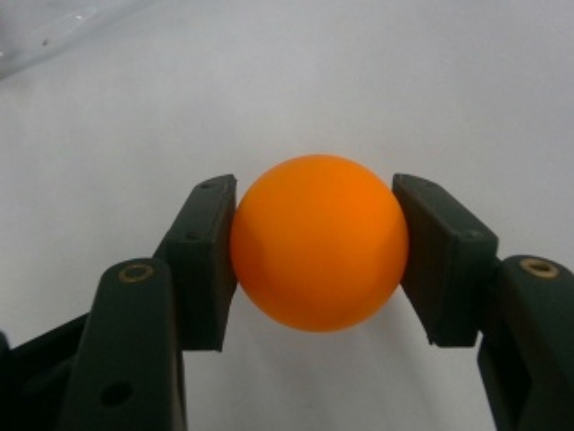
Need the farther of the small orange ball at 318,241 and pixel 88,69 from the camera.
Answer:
pixel 88,69
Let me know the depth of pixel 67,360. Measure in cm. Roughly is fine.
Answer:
around 7 cm
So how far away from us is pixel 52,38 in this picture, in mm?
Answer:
around 161 mm
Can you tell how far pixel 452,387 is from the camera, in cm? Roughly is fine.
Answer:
around 13 cm
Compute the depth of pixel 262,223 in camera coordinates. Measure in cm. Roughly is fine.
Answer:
around 9 cm
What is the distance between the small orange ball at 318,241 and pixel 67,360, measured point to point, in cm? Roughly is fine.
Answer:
around 5 cm
